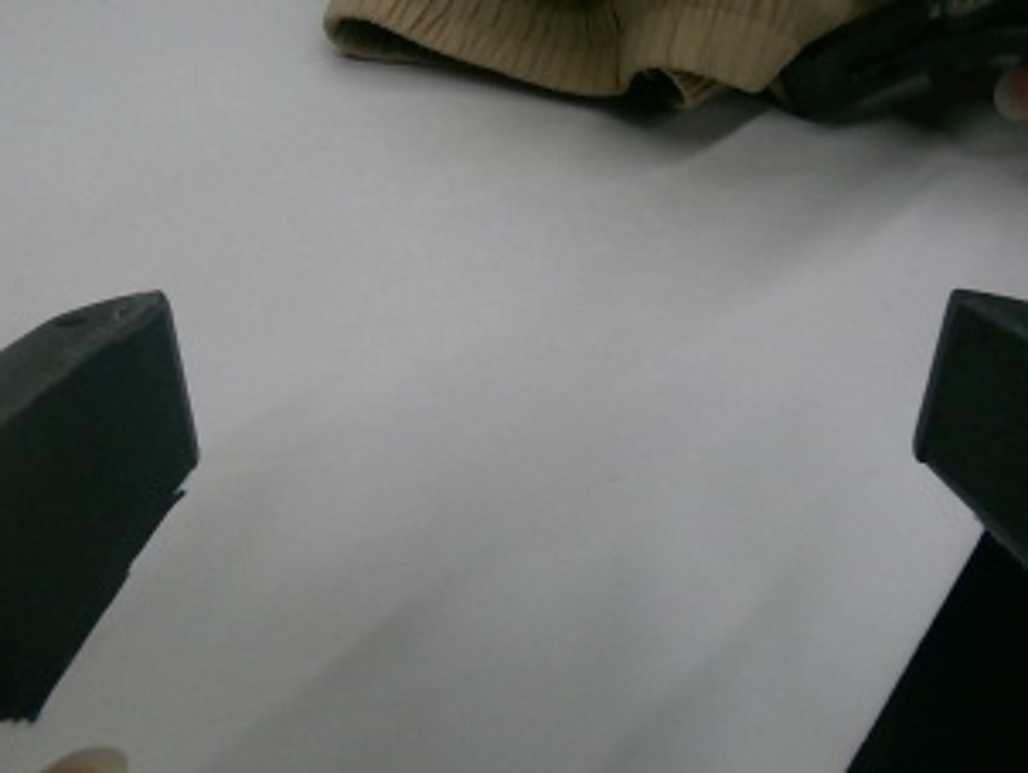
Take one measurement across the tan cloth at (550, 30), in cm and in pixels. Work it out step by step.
Real size: about 15.1 cm
Edges: (328, 30), (825, 30)
Size in the image = 825 - 328 = 497 px
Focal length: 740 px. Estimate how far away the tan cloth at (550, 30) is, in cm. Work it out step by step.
Depth = focal length * real size / size in the image = 740 * 15.1 / 497 = 22.5 cm
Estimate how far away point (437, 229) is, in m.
0.184
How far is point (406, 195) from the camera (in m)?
0.191
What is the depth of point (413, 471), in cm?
14.1
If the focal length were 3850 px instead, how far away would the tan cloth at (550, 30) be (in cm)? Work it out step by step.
Depth = focal length * real size / size in the image = 3850 * 15.1 / 497 = 117.0 cm
